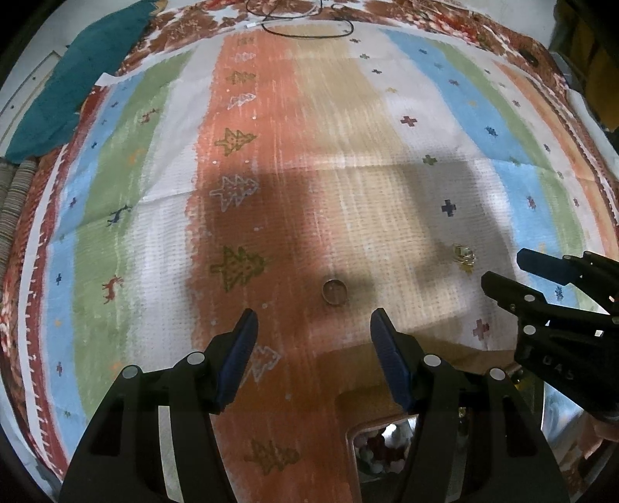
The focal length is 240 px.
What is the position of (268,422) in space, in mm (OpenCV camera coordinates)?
(-32, 118, 136)

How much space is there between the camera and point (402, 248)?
0.182 metres

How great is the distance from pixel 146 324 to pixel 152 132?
0.233 metres

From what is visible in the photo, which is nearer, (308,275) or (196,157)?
(308,275)

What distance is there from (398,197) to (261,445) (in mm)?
229

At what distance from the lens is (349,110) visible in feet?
0.741

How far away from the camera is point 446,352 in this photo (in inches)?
6.22

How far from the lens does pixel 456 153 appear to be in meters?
0.210

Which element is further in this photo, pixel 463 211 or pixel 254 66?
pixel 254 66

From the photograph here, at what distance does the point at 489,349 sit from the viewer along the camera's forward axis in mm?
156

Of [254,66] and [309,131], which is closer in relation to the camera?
[309,131]

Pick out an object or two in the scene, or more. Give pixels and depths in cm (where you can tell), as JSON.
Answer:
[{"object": "striped cloth", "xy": [128, 163], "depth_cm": 20.9}, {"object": "gold ring", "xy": [335, 292]}]

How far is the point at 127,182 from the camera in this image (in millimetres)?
200

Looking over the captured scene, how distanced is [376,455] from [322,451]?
0.043 metres

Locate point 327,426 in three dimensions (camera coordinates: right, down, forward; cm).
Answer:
(1.0, 12.3, 13.9)

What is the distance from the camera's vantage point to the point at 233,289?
0.167 meters

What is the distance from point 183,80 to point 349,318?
1.316 feet

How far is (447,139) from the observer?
21.6 centimetres
